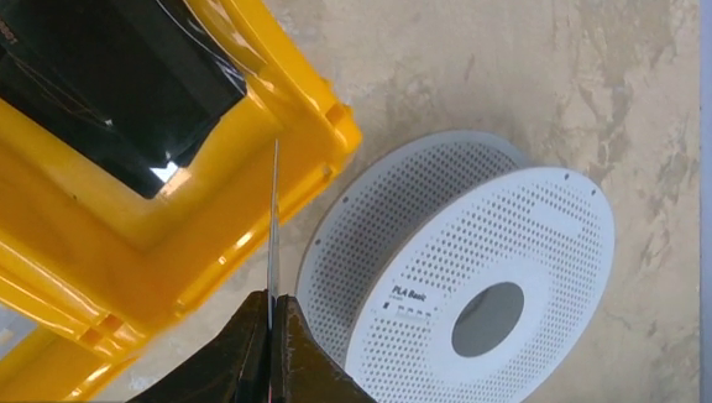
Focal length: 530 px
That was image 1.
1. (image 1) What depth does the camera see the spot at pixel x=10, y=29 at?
Somewhere near 18.7 centimetres.
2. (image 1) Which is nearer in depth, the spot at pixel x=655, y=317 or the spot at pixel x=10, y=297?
The spot at pixel x=10, y=297 is closer to the camera.
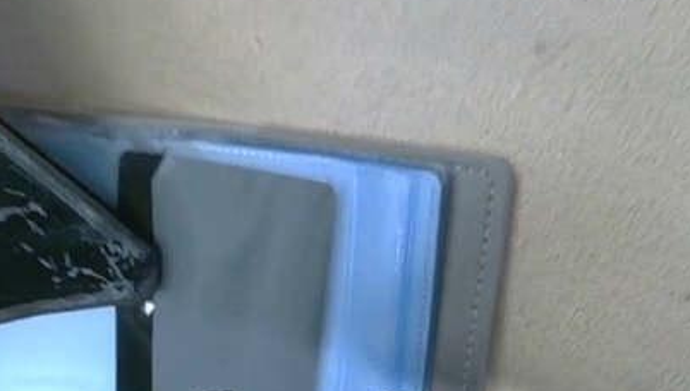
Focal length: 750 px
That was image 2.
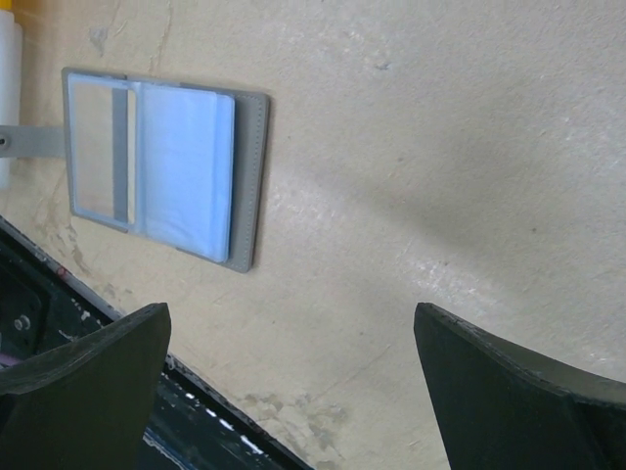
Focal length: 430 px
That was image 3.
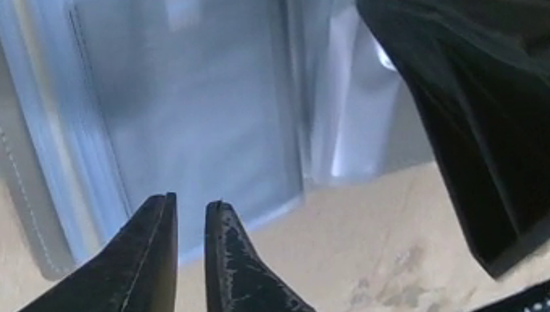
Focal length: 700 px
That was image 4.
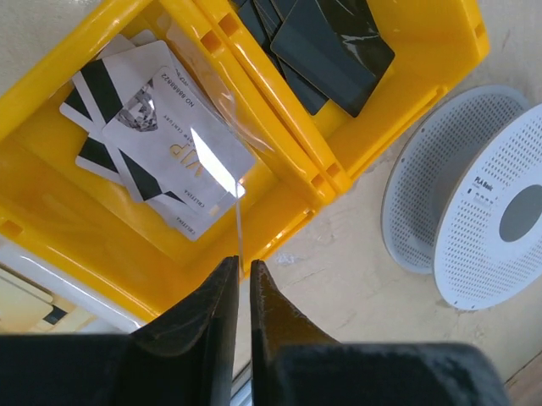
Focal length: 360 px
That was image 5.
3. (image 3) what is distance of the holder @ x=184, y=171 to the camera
It's roughly 25.0 centimetres from the lens.
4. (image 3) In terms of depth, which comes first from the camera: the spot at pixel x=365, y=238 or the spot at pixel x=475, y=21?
The spot at pixel x=475, y=21.
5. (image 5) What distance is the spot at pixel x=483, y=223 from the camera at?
About 29.6 centimetres.
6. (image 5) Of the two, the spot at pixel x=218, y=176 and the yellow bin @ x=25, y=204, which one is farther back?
The spot at pixel x=218, y=176 is the more distant one.
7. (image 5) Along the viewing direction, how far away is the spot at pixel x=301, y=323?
Approximately 8.3 centimetres.
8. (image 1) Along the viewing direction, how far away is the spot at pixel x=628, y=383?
Somewhere near 63.3 centimetres.
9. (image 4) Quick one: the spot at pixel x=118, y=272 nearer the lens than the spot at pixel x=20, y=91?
Yep.
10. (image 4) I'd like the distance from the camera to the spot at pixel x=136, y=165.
The camera is 18.6 centimetres from the spot at pixel x=136, y=165.
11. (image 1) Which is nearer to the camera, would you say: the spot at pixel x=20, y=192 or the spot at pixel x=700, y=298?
It looks like the spot at pixel x=20, y=192 is nearer.
